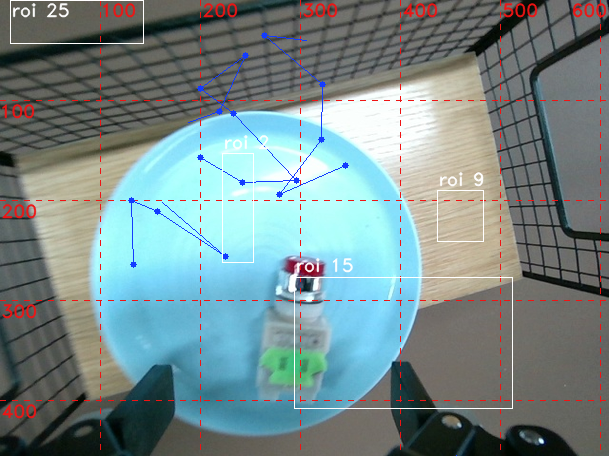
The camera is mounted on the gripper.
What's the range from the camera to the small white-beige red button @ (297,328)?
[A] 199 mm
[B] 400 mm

A

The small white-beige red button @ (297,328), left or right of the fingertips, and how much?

right by 5 mm

